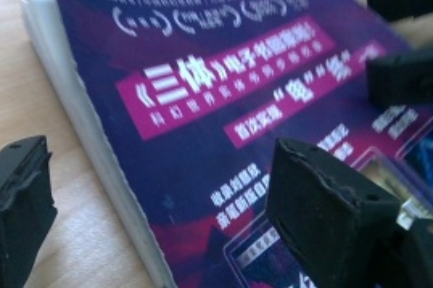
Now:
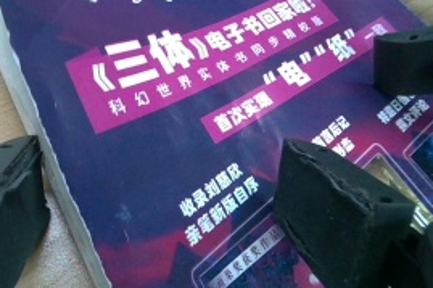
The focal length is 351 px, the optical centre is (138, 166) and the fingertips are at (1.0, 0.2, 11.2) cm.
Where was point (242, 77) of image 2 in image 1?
[256, 94]
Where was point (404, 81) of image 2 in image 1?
[394, 95]
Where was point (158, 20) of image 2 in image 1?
[185, 48]
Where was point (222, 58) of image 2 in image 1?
[239, 79]
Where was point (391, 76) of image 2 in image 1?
[383, 91]
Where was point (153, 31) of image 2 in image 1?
[181, 57]
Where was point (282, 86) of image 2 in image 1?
[290, 101]
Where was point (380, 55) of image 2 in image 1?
[371, 74]
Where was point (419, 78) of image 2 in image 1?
[406, 92]
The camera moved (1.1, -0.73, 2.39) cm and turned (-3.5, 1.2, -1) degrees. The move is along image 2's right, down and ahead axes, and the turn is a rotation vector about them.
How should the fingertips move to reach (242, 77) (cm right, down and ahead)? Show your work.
In image 1: (256, 94)
Lens distortion: small
With the camera's turn undone = (256, 94) rotated by (3.5, -1.2, 1) degrees = (251, 74)
Parallax in x = 251 - 242 = 9 px, too small to triangulate
Depth ~ 12.7 cm
Right of the camera = (x - centre x) * depth / focal length = (242 - 138) * 12.7 / 351 = 3.8 cm
Down from the camera = (y - centre y) * depth / focal length = (77 - 166) * 12.7 / 351 = -3.2 cm
Offset = (right, down, depth) - fingertips = (3.8, -3.2, 12.7) - (1.0, 0.2, 11.2) = (2.8, -3.4, 1.5) cm
Would closing now pinch that exact spot? no
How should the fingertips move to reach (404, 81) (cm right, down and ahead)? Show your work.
In image 1: (394, 95)
Lens distortion: small
With the camera's turn undone = (394, 95) rotated by (3.5, -1.2, 1) degrees = (388, 78)
Parallax in x = 388 - 404 = -16 px
Pixels from centre = 388 - 138 = 250 px
Depth = (focal length * move right - pixels from centre * move ahead) / parallax = (351 * 1.1 - 250 * 2.39) / (-16) = (386.1 - 597.5) / (-16) = -211.4 / (-16) = 13.2 cm
Right of the camera = (x - centre x) * depth / focal length = (404 - 138) * 13.2 / 351 = 10.0 cm
Down from the camera = (y - centre y) * depth / focal length = (81 - 166) * 13.2 / 351 = -3.2 cm
Offset = (right, down, depth) - fingertips = (10.0, -3.2, 13.2) - (1.0, 0.2, 11.2) = (9.0, -3.4, 2.0) cm
Would closing now pinch that exact spot? no
